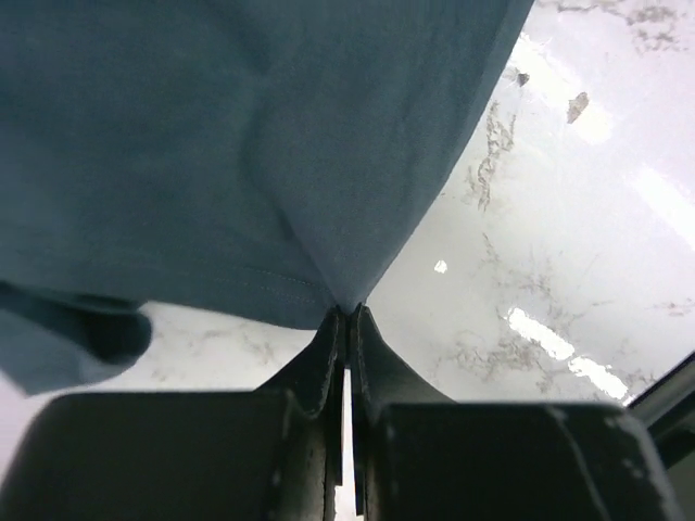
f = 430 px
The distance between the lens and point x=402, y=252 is 17.6 cm.
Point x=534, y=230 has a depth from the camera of 17.6 cm.
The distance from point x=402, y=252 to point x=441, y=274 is 2.0 cm.
